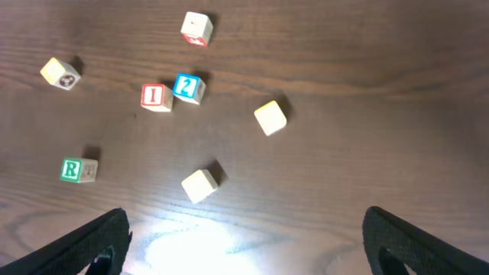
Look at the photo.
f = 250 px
Question: Which side of the red-and-white block at [157, 95], left or right from the camera's view, can a gripper come in from sideways with no risk of bumping the yellow block at [53, 69]?
Answer: right

Question: Would moving the red-and-white block at [157, 95] leftward in the camera view bring it horizontally closer to the yellow block at [53, 69]?
Answer: yes

